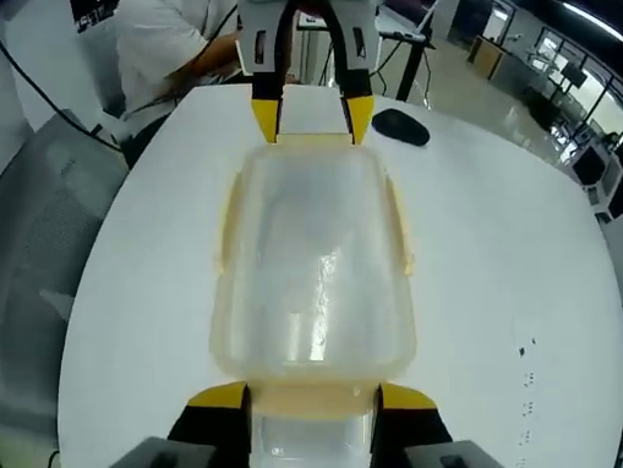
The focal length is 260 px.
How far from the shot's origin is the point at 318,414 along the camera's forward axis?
0.099 metres

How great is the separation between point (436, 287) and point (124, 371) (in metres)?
0.363

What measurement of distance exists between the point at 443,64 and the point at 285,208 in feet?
12.333

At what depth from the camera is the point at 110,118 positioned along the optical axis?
59.1cm

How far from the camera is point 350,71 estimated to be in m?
0.165

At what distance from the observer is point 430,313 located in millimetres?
253

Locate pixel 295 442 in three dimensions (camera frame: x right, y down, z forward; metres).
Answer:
(-0.014, 0.189, 0.178)

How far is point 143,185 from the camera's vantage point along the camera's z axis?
1.043ft

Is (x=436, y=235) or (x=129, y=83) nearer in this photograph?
(x=436, y=235)

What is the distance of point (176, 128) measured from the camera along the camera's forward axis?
0.390 meters

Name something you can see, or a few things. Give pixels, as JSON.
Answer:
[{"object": "chair", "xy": [17, 264]}]

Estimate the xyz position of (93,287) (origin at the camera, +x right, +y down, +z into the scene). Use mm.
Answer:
(-274, 59, 233)

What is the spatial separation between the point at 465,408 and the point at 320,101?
1.743 ft

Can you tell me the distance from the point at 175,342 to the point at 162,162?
27.3 cm

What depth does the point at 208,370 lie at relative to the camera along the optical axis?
8.14 inches

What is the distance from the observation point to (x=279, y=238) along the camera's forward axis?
0.660ft

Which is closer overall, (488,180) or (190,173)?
(190,173)

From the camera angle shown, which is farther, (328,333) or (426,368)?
(426,368)
